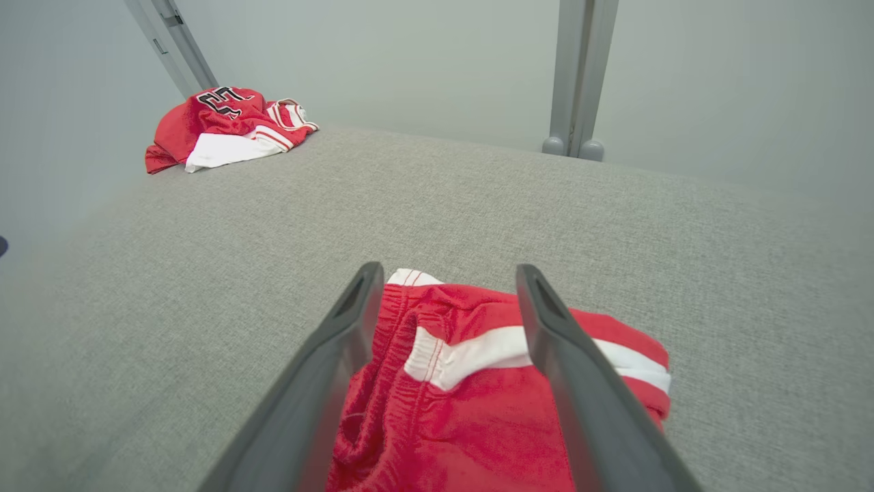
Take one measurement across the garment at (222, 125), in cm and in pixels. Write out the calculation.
Physical size ≈ 21.9 cm
Endpoints: (154, 140), (302, 108)
Size in pixels = √((302 - 154)² + (140 - 108)²) = 151 px
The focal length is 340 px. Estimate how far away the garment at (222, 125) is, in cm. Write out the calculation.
Distance = focal length · physical size / size in pixels = 340 · 21.9 / 151 = 49.3 cm
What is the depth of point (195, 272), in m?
0.29
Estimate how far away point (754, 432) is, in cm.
15.3
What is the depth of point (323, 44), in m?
0.72
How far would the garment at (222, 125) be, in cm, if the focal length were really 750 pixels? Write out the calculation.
Distance = focal length · physical size / size in pixels = 750 · 21.9 / 151 = 108.8 cm
